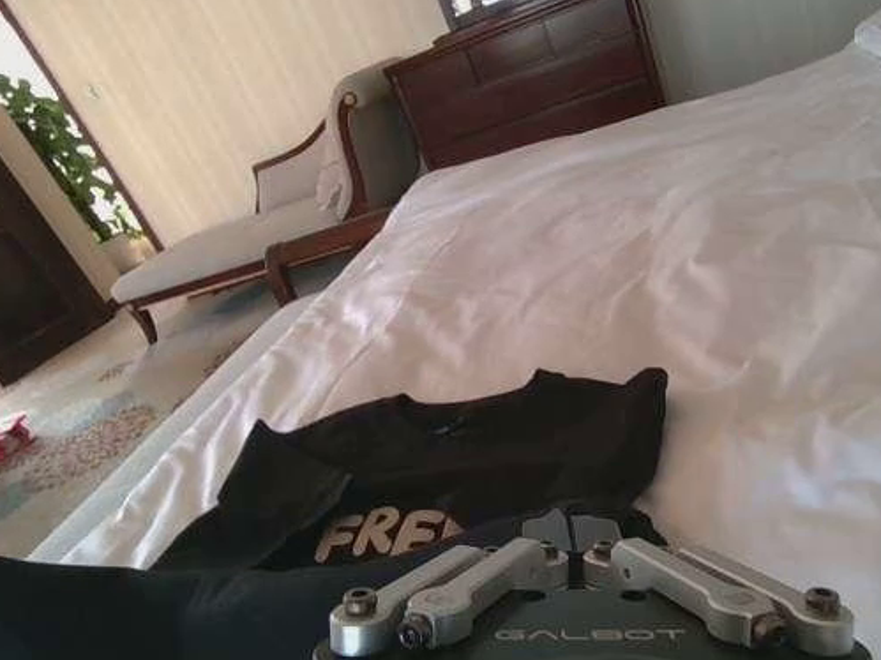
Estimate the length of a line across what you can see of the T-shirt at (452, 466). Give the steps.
True span ≈ 40.8 cm
Opposite edges: (216, 506), (661, 431)
Span in the image = √((661 - 216)² + (506 - 431)²) = 451 px
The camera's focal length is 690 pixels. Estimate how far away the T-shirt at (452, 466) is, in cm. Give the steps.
Distance = focal length × true span / span in the image = 690 × 40.8 / 451 = 62.4 cm
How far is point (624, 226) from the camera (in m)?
0.983
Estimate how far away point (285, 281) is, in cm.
198.6
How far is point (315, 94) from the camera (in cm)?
370.1
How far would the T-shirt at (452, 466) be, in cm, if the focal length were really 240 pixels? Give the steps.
Distance = focal length × true span / span in the image = 240 × 40.8 / 451 = 21.7 cm
